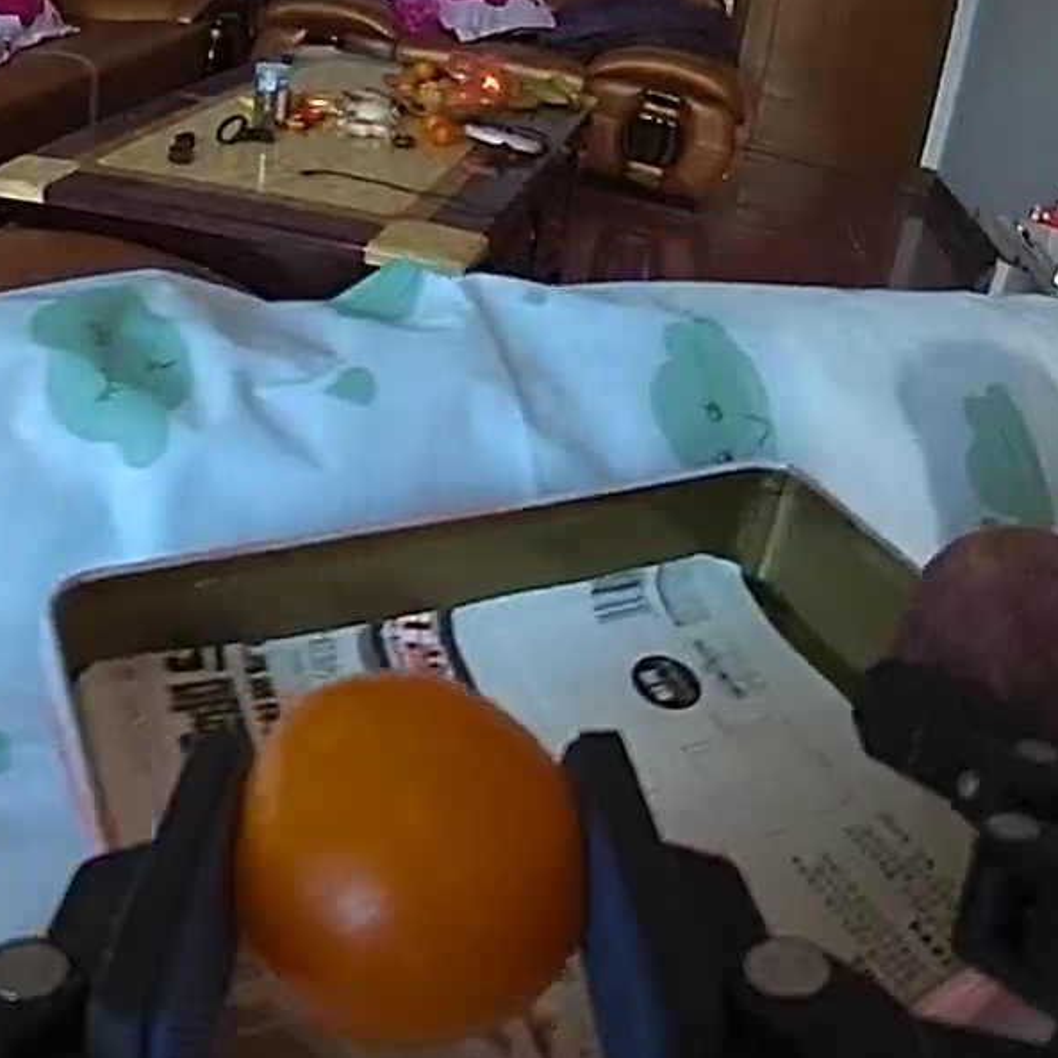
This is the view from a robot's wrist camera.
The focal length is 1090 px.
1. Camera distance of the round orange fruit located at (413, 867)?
around 3.7 inches
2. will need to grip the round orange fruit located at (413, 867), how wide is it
around 1.3 inches
